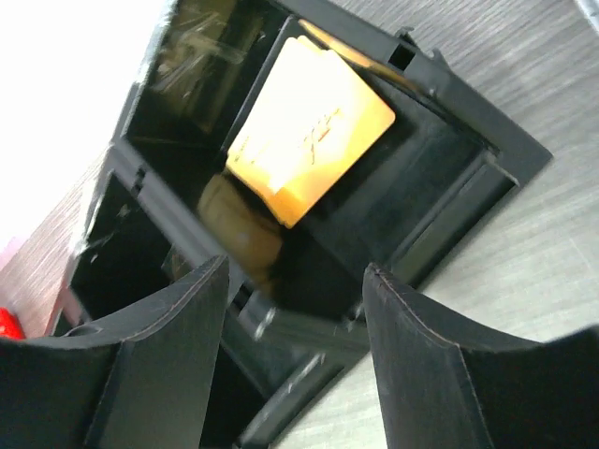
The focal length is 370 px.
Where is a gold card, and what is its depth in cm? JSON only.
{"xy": [316, 117], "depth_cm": 19.6}
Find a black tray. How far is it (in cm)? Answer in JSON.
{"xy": [452, 159], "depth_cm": 18.5}
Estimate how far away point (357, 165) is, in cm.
21.3
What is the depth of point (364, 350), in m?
0.182
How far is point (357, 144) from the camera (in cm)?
18.7
